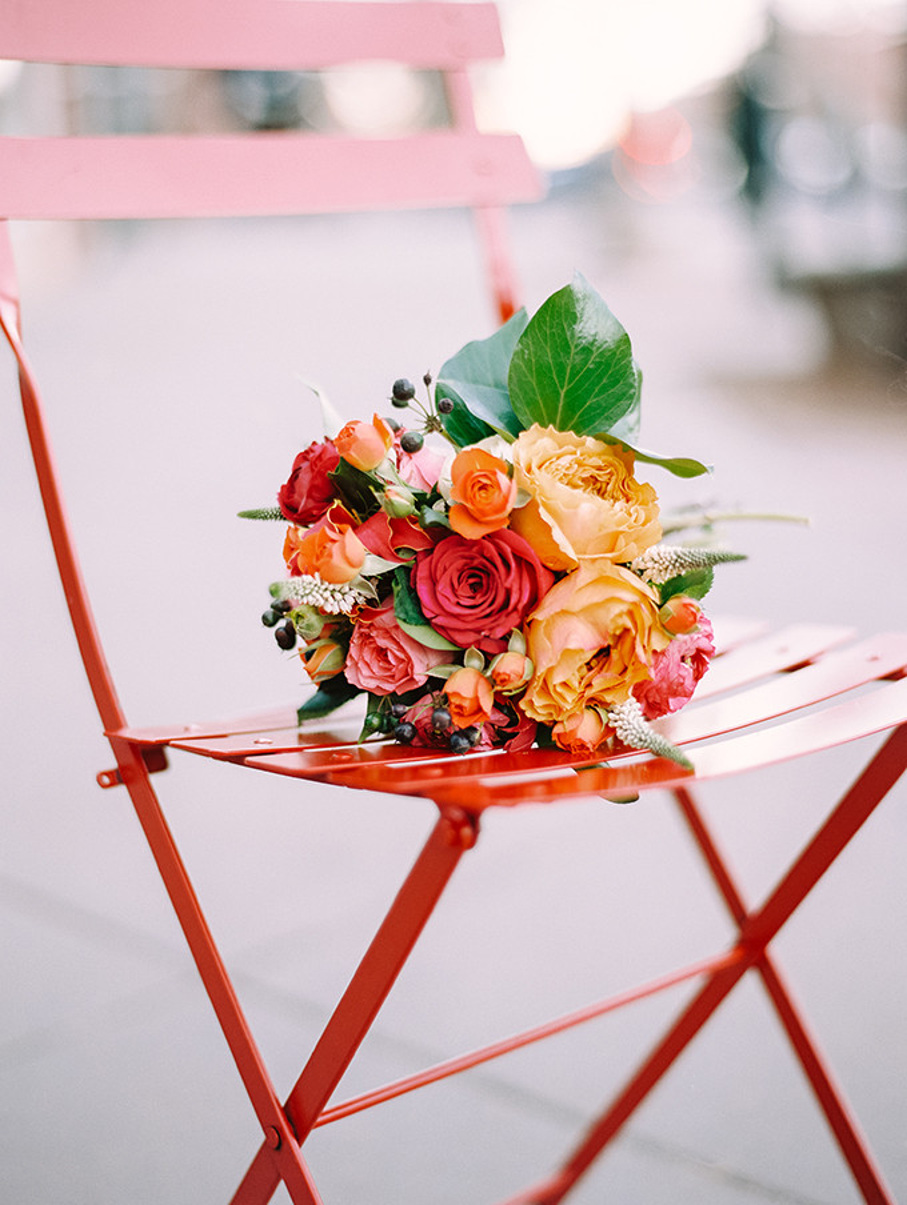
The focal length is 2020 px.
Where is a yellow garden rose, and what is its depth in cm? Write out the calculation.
Position in the image: (591, 641)
Endpoints: (540, 720), (635, 575)
Size in pixels = sqrt((635 - 540)^2 + (720 - 575)^2) = 173 px
Physical size ≈ 9.2 cm
Distance = focal length * physical size / size in pixels = 2020 * 9.2 / 173 = 107.4 cm
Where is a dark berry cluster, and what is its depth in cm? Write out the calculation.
Position in the image: (434, 727)
Endpoints: (391, 716), (478, 737)
Size in pixels = sqrt((478 - 391)^2 + (737 - 716)^2) = 89 px
Physical size ≈ 4.8 cm
Distance = focal length * physical size / size in pixels = 2020 * 4.8 / 89 = 108.9 cm
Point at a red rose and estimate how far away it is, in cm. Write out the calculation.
Position in the image: (480, 588)
Endpoints: (419, 600), (552, 573)
Size in pixels = sqrt((552 - 419)^2 + (600 - 573)^2) = 136 px
Physical size ≈ 7.2 cm
Distance = focal length * physical size / size in pixels = 2020 * 7.2 / 136 = 106.9 cm
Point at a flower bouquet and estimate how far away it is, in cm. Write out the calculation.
Position in the image: (498, 551)
Endpoints: (426, 743), (594, 291)
Size in pixels = sqrt((594 - 426)^2 + (743 - 291)^2) = 482 px
Physical size ≈ 26.0 cm
Distance = focal length * physical size / size in pixels = 2020 * 26.0 / 482 = 109.0 cm
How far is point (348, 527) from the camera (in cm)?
108.1
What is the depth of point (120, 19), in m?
1.330
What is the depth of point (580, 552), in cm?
108.5
